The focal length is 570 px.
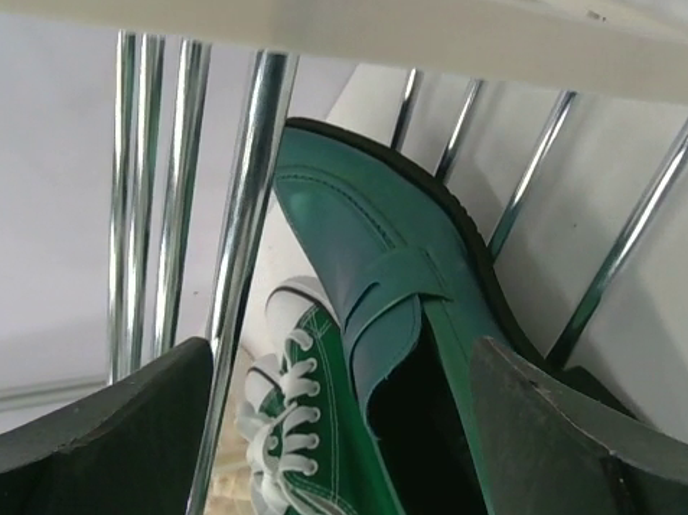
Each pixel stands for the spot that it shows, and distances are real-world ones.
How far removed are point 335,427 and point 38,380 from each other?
0.743m

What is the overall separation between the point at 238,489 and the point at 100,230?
0.287 m

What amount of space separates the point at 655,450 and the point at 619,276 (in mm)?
195

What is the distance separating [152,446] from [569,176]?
0.781ft

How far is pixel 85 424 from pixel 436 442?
8.33 inches

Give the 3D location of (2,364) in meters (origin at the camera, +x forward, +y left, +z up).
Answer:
(0.791, 0.479, -0.150)

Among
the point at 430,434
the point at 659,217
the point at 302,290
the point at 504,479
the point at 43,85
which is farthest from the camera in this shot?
the point at 302,290

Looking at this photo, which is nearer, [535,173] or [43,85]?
[535,173]

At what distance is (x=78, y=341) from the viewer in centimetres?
79.2

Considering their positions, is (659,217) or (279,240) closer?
(659,217)

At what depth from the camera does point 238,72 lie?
0.405 m

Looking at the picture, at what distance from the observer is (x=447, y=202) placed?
295mm

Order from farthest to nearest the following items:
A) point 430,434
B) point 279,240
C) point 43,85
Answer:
point 279,240, point 43,85, point 430,434

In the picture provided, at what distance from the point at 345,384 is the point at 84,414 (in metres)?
0.283

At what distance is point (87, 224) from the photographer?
52.3 cm

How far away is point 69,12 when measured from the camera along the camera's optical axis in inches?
3.56

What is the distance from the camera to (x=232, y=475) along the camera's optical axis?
55.5 cm

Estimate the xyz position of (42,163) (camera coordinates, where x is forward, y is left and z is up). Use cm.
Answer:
(42.8, 22.6, 7.0)

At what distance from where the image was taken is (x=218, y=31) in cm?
10.1

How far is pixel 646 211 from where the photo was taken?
23.8 cm

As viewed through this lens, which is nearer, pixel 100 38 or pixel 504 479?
pixel 504 479

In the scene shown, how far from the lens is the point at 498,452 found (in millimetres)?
118

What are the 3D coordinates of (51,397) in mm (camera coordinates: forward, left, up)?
(942, 490, -234)
